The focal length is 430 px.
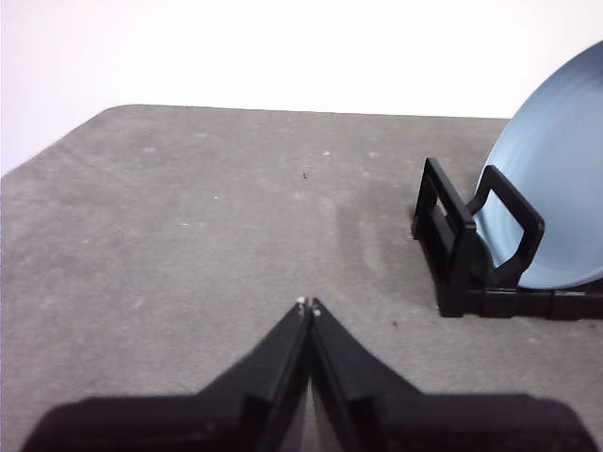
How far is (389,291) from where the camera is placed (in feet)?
1.101

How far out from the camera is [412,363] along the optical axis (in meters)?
0.274

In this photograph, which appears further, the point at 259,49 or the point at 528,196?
the point at 259,49

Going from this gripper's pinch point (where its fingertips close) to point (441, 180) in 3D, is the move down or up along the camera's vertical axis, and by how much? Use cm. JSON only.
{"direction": "up", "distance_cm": 6.4}

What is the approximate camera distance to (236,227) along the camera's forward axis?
0.409 meters

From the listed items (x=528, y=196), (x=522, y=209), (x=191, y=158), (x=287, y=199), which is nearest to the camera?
(x=522, y=209)

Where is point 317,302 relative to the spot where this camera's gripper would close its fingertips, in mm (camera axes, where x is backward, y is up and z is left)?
(0, 3, -3)

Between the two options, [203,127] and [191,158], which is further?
[203,127]

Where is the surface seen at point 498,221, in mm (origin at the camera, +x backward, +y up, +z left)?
(-378, 4, -167)

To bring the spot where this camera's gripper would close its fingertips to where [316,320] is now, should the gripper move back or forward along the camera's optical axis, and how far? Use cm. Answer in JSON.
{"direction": "back", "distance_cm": 2.2}

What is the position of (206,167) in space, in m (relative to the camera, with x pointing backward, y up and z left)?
(-0.529, 0.074, 0.126)

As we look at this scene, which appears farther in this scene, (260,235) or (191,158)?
(191,158)

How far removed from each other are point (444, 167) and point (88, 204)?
42.2 centimetres

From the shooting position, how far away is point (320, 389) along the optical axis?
0.099 meters

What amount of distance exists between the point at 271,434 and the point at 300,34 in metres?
0.715

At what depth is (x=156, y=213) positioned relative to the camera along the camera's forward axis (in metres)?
0.426

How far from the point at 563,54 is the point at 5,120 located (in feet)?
3.142

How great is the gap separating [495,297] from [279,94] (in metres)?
0.551

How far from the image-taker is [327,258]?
0.370 meters

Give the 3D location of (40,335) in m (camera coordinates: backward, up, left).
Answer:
(-0.282, -0.072, 0.176)

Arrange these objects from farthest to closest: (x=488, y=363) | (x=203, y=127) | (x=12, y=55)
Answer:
(x=12, y=55) → (x=203, y=127) → (x=488, y=363)

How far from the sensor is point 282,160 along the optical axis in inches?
21.90

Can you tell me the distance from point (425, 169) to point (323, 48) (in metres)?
0.407

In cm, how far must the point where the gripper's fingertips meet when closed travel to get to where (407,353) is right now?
17.3

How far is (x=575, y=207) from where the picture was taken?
33.1 centimetres

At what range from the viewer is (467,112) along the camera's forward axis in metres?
0.762

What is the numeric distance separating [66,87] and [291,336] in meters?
0.793
